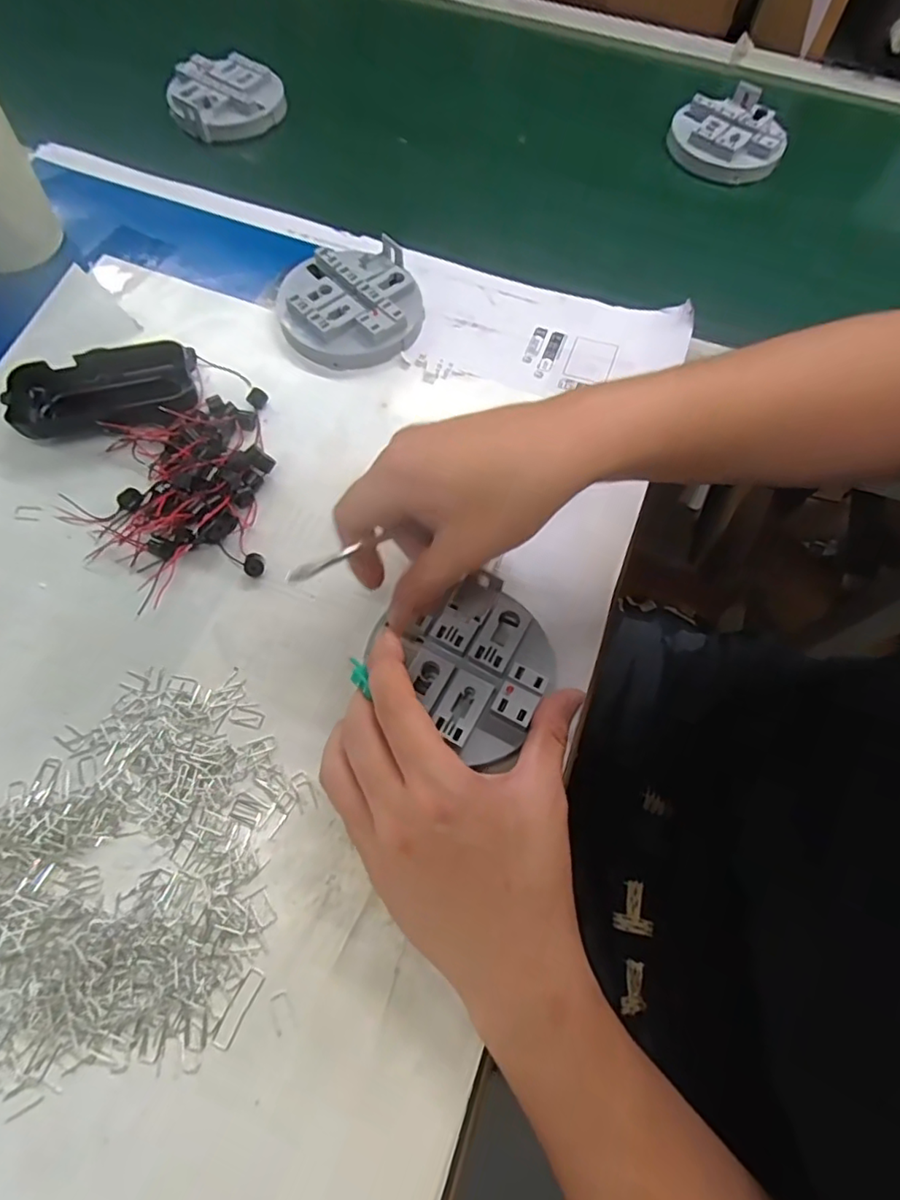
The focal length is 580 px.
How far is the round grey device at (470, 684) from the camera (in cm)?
32.0
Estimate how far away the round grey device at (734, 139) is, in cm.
54.1
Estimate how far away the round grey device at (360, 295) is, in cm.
42.7
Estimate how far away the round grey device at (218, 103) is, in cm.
54.2
